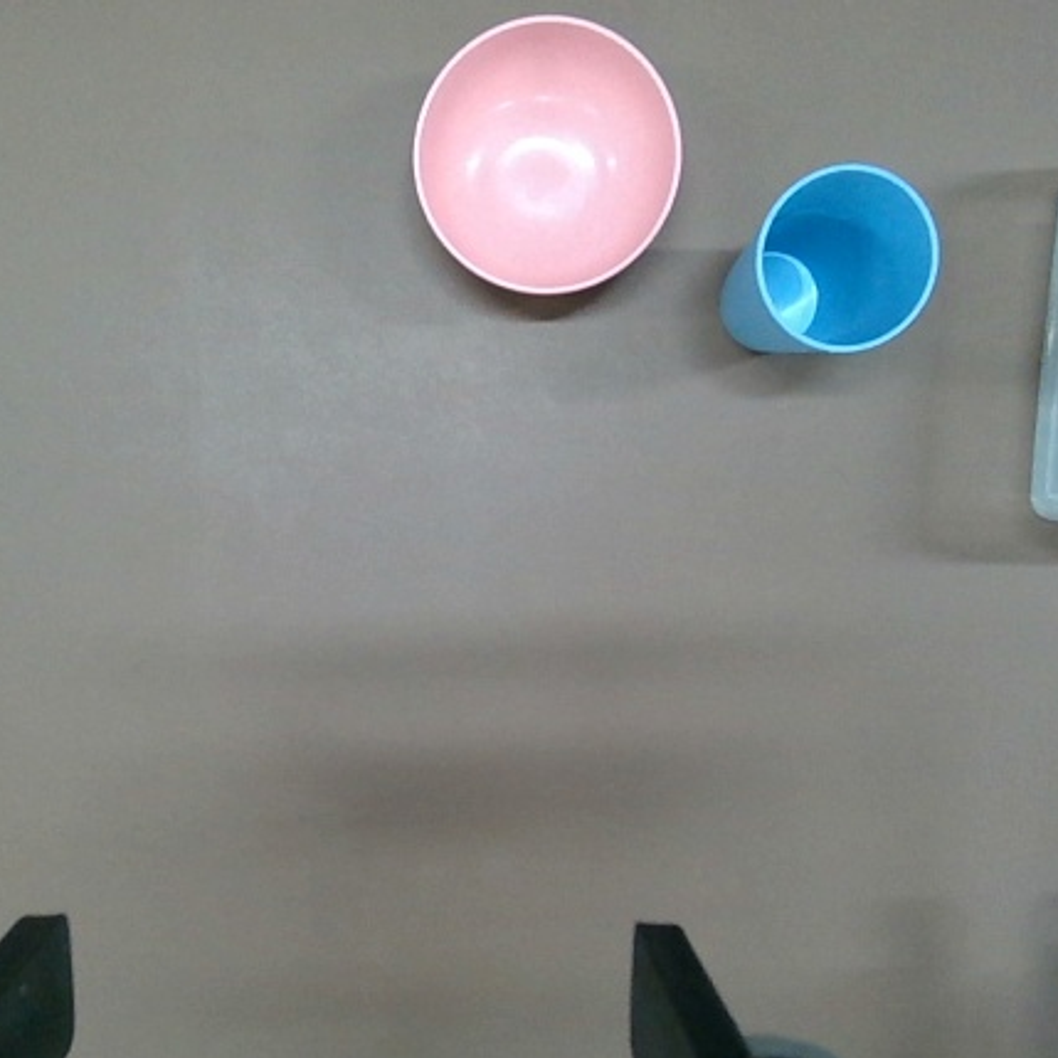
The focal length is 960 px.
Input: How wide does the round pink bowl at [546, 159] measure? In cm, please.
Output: 13.5
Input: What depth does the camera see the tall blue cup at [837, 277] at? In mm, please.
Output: 510
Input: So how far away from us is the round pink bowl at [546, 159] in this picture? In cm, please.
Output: 51.8
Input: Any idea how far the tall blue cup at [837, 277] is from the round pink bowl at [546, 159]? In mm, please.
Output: 169
